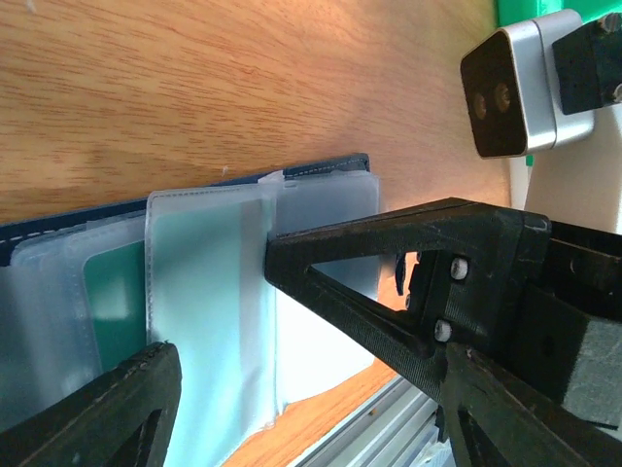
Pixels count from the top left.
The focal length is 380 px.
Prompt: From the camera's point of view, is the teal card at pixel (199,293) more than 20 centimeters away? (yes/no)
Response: No

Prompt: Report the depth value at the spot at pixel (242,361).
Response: 13.2 centimeters

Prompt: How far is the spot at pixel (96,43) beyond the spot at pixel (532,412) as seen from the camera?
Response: 2.5 centimeters

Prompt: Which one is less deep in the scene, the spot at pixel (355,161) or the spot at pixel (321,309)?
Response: The spot at pixel (321,309)

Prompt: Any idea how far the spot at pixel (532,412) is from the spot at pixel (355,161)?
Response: 13.1 centimeters

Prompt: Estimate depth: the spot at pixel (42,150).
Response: 8.3 centimeters

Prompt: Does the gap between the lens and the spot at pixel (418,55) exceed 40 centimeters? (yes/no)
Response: No

